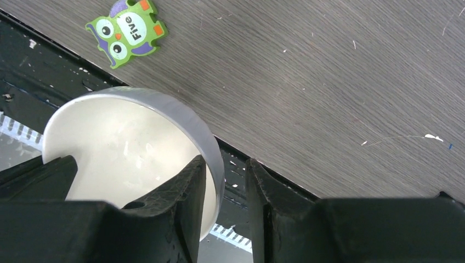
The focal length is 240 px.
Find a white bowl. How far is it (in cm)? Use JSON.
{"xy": [132, 135], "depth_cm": 18.4}
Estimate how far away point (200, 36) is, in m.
0.254
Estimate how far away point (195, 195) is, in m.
0.094
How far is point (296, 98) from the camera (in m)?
0.281
